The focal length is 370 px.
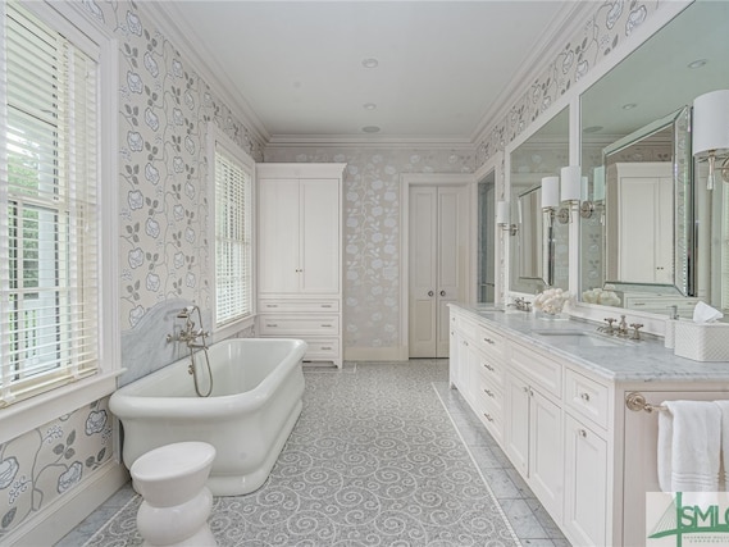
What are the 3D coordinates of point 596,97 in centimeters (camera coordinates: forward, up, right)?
(220, 105, 138)

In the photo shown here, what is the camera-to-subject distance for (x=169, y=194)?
2537 mm

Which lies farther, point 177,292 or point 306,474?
point 177,292

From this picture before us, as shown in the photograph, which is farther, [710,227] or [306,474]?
[306,474]

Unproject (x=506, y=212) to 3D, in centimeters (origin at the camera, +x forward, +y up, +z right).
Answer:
(355, 59, 137)

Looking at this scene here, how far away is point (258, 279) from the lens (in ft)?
14.5

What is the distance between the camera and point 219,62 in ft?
9.85

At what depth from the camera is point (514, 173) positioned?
345 centimetres

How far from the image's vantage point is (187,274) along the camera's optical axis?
278 cm

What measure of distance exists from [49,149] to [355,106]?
2783mm

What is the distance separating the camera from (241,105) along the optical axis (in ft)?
12.3

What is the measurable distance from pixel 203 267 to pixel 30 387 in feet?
5.17

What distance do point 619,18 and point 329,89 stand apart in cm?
225

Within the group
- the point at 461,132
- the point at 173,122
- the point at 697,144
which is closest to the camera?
the point at 697,144

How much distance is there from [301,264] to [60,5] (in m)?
3.03

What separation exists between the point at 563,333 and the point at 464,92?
8.27 ft

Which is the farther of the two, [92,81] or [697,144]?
[92,81]

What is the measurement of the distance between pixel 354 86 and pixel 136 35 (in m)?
1.75

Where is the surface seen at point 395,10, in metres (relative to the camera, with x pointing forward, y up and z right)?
(2.35, 1.67, 0.20)

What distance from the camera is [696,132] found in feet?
4.47

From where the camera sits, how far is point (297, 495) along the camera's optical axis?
1971mm

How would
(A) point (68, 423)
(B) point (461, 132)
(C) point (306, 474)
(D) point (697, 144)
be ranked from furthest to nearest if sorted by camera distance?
(B) point (461, 132)
(C) point (306, 474)
(A) point (68, 423)
(D) point (697, 144)

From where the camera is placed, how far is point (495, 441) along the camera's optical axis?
2512 mm
